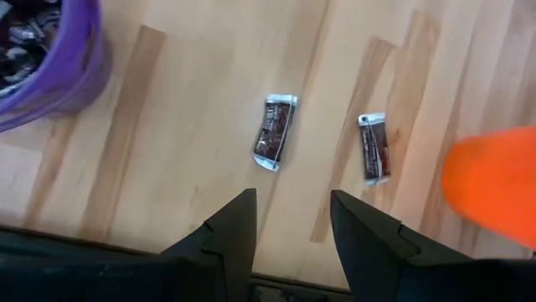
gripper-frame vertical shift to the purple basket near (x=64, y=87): 4 cm up.
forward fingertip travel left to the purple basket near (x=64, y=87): 7 cm.
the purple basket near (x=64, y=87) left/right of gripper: Left.
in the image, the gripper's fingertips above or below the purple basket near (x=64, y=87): Below.
